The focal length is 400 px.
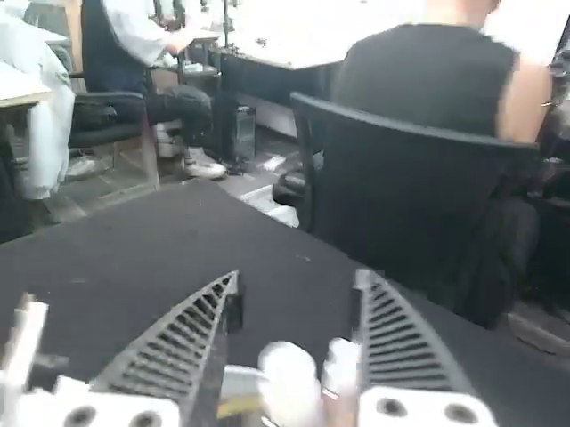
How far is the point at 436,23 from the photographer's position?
2.287ft

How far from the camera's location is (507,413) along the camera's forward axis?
1.321ft

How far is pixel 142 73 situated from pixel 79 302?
1.541 meters

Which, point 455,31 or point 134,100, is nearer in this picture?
point 455,31

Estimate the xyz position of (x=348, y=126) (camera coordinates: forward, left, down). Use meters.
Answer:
(0.701, -0.119, -0.144)

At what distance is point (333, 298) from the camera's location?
521 mm

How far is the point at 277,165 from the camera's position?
2359mm

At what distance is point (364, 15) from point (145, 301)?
189.7 cm

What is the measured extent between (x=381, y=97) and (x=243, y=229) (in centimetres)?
35.3

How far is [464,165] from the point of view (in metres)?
0.627

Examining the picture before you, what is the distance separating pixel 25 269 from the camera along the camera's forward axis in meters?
0.544

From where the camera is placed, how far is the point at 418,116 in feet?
2.302

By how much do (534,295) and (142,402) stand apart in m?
1.613

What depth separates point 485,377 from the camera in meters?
0.434

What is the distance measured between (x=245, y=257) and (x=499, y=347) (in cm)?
33.5

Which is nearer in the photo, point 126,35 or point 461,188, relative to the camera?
point 461,188

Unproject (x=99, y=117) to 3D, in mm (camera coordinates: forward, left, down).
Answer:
(1705, 759, -385)

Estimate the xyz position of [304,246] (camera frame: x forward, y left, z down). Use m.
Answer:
(0.607, -0.036, 0.056)

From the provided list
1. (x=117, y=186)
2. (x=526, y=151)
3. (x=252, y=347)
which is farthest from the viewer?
(x=117, y=186)

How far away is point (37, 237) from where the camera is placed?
60.4cm

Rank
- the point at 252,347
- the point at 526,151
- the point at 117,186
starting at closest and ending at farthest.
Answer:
the point at 252,347
the point at 526,151
the point at 117,186

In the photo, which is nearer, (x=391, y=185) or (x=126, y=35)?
(x=391, y=185)

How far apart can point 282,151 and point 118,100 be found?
108.8cm
